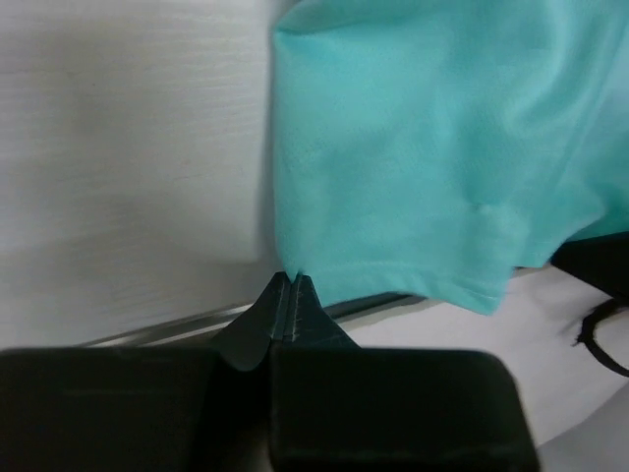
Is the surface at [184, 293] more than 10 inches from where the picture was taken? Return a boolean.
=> false
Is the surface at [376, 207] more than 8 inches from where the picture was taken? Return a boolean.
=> false
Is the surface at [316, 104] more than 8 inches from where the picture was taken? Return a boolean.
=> false
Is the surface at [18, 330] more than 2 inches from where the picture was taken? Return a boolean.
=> true
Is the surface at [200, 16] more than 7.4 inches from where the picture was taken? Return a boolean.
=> false
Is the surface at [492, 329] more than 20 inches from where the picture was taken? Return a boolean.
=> false
